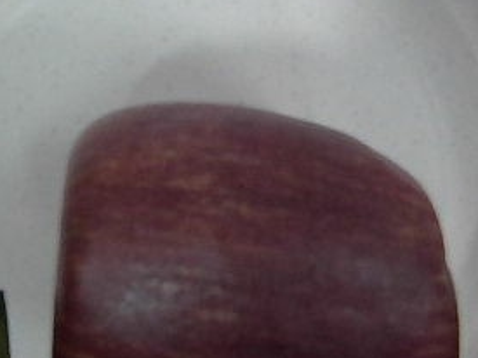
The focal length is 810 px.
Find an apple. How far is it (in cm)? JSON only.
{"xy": [256, 322], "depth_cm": 11.2}
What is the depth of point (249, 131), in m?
0.13
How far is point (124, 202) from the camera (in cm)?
12.0
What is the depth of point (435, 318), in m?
0.12
